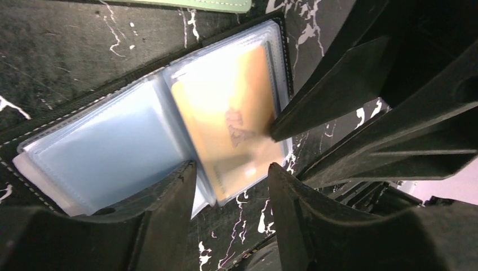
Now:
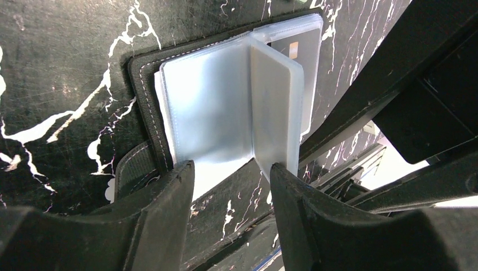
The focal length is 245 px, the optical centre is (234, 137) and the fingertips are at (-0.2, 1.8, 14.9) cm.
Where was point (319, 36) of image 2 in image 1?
[273, 48]
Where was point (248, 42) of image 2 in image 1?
[164, 80]
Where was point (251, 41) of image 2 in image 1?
[166, 79]
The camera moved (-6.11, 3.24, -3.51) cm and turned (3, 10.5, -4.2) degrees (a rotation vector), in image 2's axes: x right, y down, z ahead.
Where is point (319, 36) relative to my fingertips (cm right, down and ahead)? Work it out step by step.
Match in image 1: (273, 48)
Lens distortion: small
Without the rotation = (273, 48) rotated by (-3, -10.5, 4.2) degrees = (233, 65)
Parallax in x = 233 - 319 = -86 px
Pixels from centre = 233 - 234 = -1 px
Depth = (focal length × move right - pixels from centre × move ahead) / parallax = (245 × (-6.11) - (-1) × (-3.51)) / (-86) = (-1496.95 - 3.51) / (-86) = -1500.46 / (-86) = 17.4 cm
Right of the camera = (x - centre x) × depth / focal length = (319 - 234) × 17.4 / 245 = 6.0 cm
Down from the camera = (y - centre y) × depth / focal length = (36 - 137) × 17.4 / 245 = -7.2 cm
Offset = (right, down, depth) - fingertips = (6.0, -7.2, 17.4) - (-0.2, 1.8, 14.9) = (6.2, -9.0, 2.5) cm
Between the fingers? no
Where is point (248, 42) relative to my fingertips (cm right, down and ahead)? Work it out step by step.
Match in image 1: (164, 80)
Lens distortion: small
Without the rotation = (164, 80) rotated by (-3, -10.5, 4.2) degrees = (118, 83)
Parallax in x = 118 - 248 = -130 px
Pixels from centre = 118 - 234 = -116 px
Depth = (focal length × move right - pixels from centre × move ahead) / parallax = (245 × (-6.11) - (-116) × (-3.51)) / (-130) = (-1496.95 - 407.16) / (-130) = -1904.11 / (-130) = 14.6 cm
Right of the camera = (x - centre x) × depth / focal length = (248 - 234) × 14.6 / 245 = 0.8 cm
Down from the camera = (y - centre y) × depth / focal length = (42 - 137) × 14.6 / 245 = -5.7 cm
Offset = (right, down, depth) - fingertips = (0.8, -5.7, 14.6) - (-0.2, 1.8, 14.9) = (1.0, -7.5, -0.3) cm
Between the fingers? no
